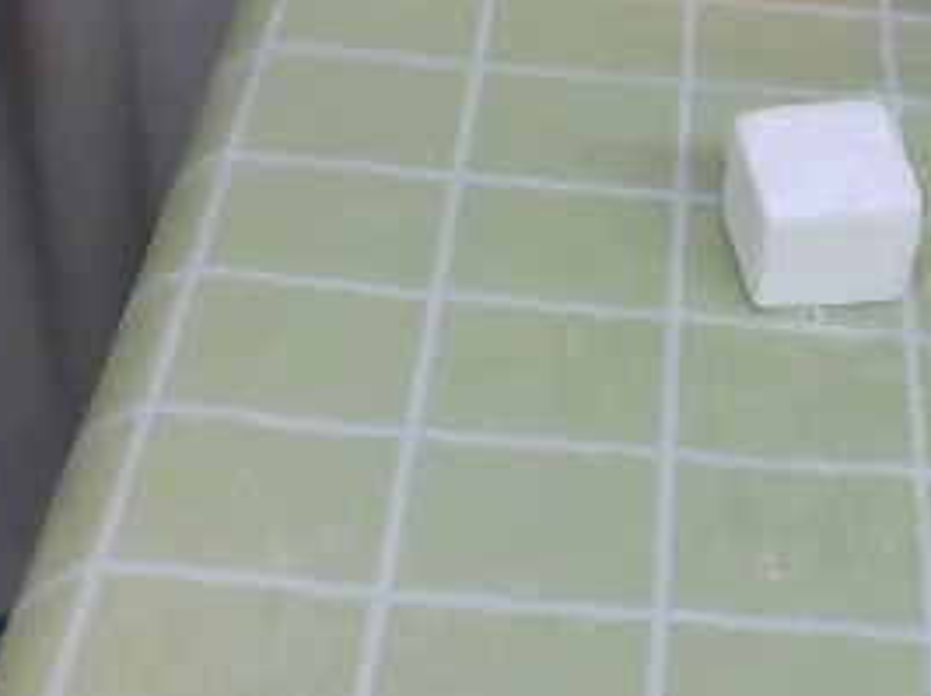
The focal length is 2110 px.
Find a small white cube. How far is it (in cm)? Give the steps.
Position in the image: (824, 197)
Opposite edges: (822, 103), (822, 306)
Apparent span = 306 - 103 = 203 px
Physical span ≈ 4.4 cm
Distance from the camera = focal length × physical span / apparent span = 2110 × 4.4 / 203 = 45.7 cm
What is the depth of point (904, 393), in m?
0.435
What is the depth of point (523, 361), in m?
0.428
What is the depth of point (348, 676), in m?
0.364
